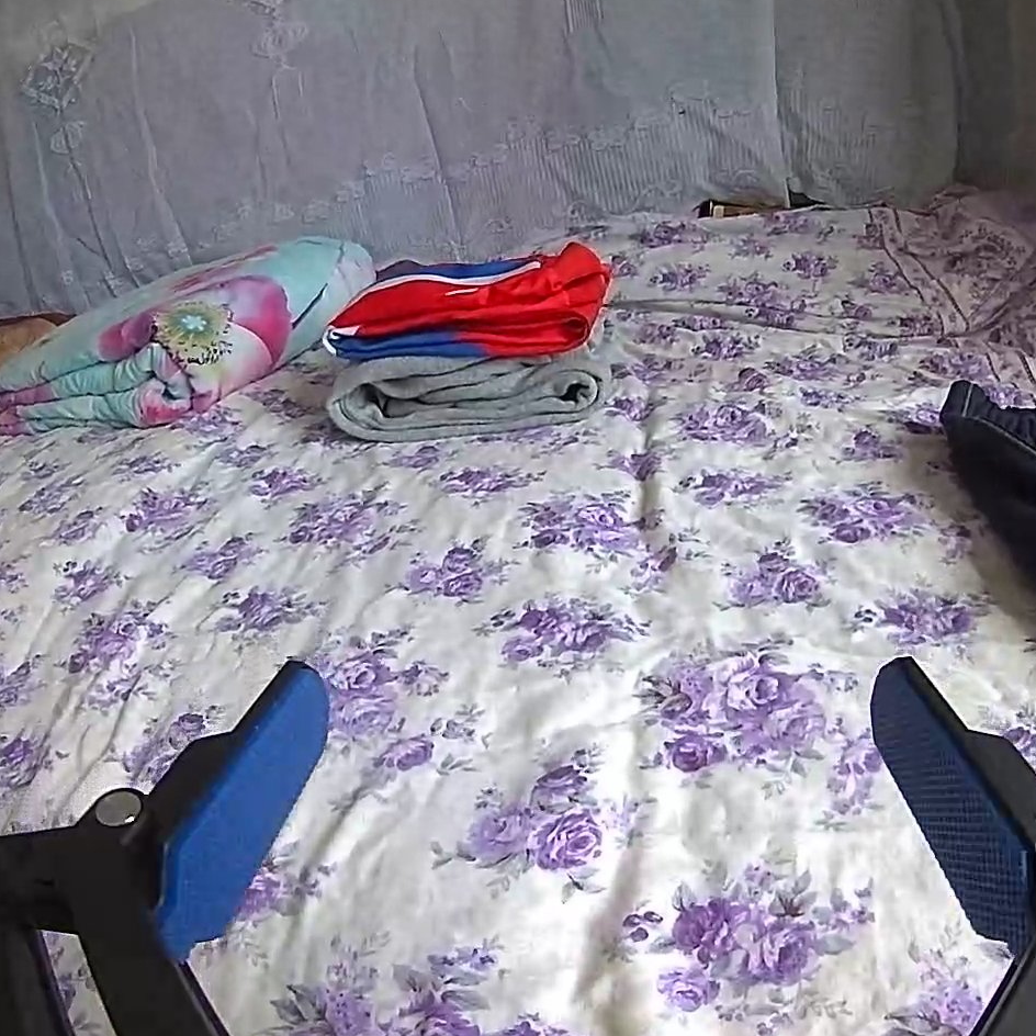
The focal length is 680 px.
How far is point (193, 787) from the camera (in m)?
0.070
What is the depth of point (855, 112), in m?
0.732
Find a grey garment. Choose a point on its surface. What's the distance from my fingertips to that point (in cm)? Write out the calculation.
Where the fingertips would meet: at (606, 663), depth ~ 12.9 cm
Grey garment: at (391, 400), depth ~ 54.2 cm
Ahead = object depth - fingertip depth = 54.2 - 12.9 = 41.3 cm
Right of the fingertips ~ -17.5 cm
Down from the fingertips ~ -10.1 cm
Distance = sqrt(ahead**2 + right**2 + down**2) = sqrt(41.3**2 + (-17.5)**2 + (-10.1)**2) = 46.0 cm
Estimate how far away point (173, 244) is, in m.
0.906
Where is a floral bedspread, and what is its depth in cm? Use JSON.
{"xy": [598, 875], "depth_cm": 17.4}
